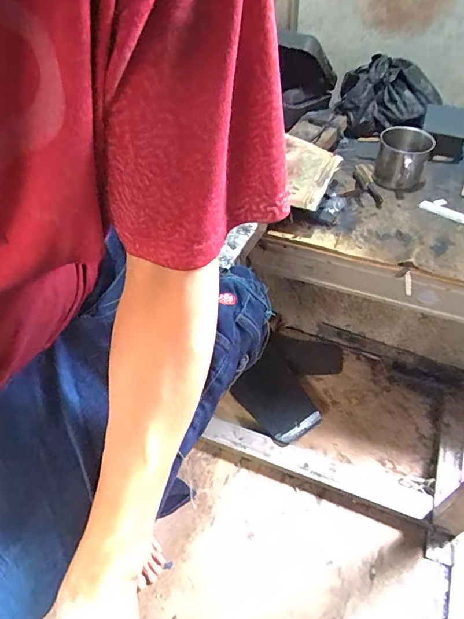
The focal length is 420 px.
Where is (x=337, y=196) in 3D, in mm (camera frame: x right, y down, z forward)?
(164, -176, 653)

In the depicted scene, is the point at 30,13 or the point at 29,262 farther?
the point at 29,262

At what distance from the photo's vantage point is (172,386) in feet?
1.005

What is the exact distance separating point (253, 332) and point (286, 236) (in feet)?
0.707

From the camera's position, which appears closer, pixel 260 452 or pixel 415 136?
pixel 415 136

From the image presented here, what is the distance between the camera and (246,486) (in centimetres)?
119.2

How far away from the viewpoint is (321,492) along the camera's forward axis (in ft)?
3.919

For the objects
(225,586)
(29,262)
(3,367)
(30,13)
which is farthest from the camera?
(225,586)

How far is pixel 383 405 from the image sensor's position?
130.9 cm

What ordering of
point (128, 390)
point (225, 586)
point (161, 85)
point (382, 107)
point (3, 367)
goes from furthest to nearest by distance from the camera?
point (225, 586), point (382, 107), point (3, 367), point (128, 390), point (161, 85)

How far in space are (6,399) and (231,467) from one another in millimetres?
920

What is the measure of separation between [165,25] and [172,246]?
127 mm

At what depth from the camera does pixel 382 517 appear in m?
1.117

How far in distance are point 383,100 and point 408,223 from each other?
0.296 meters

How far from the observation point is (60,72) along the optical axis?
198 mm

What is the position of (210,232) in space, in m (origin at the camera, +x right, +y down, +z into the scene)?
(-0.014, -0.052, 0.285)

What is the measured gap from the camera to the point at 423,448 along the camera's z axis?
1.206 metres

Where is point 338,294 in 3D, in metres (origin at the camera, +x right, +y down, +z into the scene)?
(0.337, -0.047, 1.324)

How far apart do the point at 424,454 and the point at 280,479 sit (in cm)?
41.5

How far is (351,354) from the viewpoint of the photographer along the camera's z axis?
1.391 metres

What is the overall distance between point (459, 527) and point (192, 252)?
1123mm

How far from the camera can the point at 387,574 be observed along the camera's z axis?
104.8 cm
